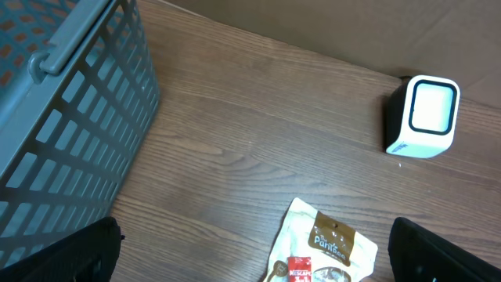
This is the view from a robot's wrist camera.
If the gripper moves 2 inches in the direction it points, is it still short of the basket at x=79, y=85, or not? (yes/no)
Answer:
yes
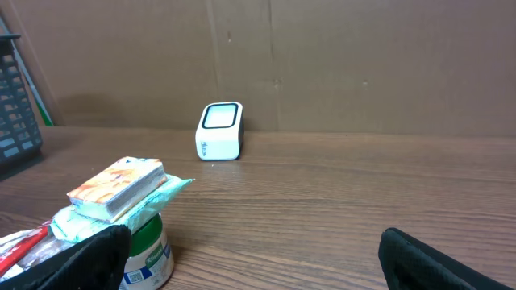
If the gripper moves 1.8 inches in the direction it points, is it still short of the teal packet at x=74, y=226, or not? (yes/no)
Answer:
yes
